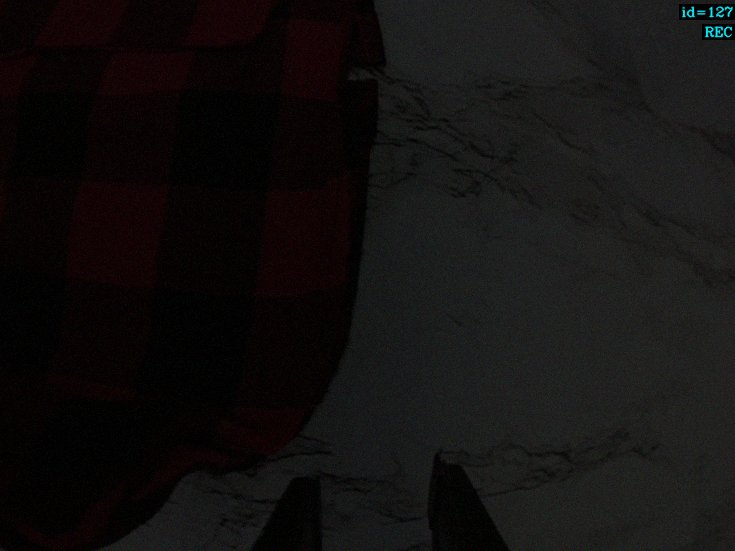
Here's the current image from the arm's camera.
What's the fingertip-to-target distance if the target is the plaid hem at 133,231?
0.127 metres.
